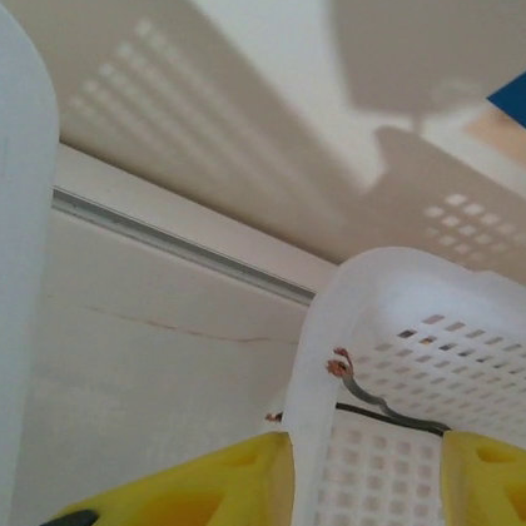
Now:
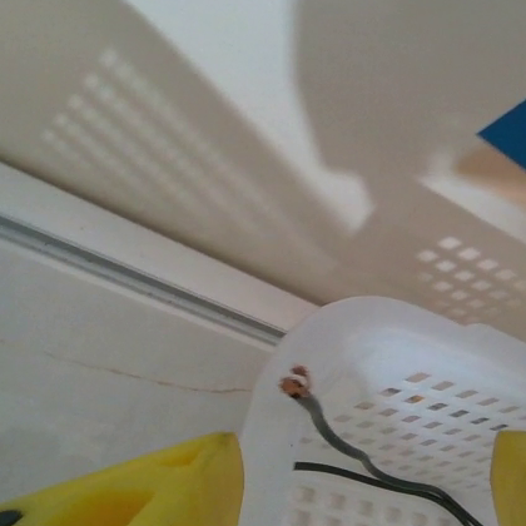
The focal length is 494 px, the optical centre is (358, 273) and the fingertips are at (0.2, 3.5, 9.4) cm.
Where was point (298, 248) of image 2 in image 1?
[311, 207]
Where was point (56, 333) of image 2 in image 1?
[96, 289]
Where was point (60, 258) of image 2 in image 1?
[90, 220]
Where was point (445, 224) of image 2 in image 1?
[452, 182]
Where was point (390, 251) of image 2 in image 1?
[399, 208]
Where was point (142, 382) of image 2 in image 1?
[178, 333]
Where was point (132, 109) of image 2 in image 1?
[161, 77]
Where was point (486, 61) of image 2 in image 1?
[498, 32]
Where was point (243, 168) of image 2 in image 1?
[266, 132]
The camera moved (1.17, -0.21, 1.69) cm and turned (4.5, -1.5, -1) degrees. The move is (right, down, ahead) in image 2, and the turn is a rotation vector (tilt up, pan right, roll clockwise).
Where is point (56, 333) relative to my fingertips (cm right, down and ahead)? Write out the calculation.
Same point in image 1: (96, 289)
Lens distortion: small
With the camera's turn undone = (96, 289) rotated by (-4.5, 1.5, 1) degrees = (110, 323)
Shift in x = 110 - 56 = 54 px
Pixels from centre = 110 - 358 = -248 px
Depth = (focal length × move right - pixels from centre × move ahead) / shift = (494 × 1.17 - (-248) × 1.69) / 54 = (577.98 - (-419.12)) / 54 = 997.1 / 54 = 18.5 cm
Right of the camera = (x - centre x) × depth / focal length = (56 - 358) × 18.5 / 494 = -11.3 cm
Down from the camera = (y - centre y) × depth / focal length = (333 - 273) × 18.5 / 494 = 2.2 cm
Offset = (right, down, depth) - fingertips = (-11.3, 2.2, 18.5) - (0.2, 3.5, 9.4) = (-11.5, -1.3, 9.1) cm
Would the fingertips close on that exact spot? no
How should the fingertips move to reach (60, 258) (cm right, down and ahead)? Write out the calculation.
Same point in image 1: (90, 220)
Lens distortion: small
With the camera's turn undone = (90, 220) rotated by (-4.5, 1.5, 1) degrees = (109, 255)
Shift in x = 109 - 60 = 49 px
Pixels from centre = 109 - 358 = -249 px
Depth = (focal length × move right - pixels from centre × move ahead) / shift = (494 × 1.17 - (-249) × 1.69) / 49 = (577.98 - (-420.81)) / 49 = 998.79 / 49 = 20.4 cm
Right of the camera ≈ -12.5 cm
Down from the camera ≈ -0.6 cm
Offset = (right, down, depth) - fingertips = (-12.5, -0.6, 20.4) - (0.2, 3.5, 9.4) = (-12.7, -4.1, 11.0) cm
Would the fingertips close on that exact spot? no
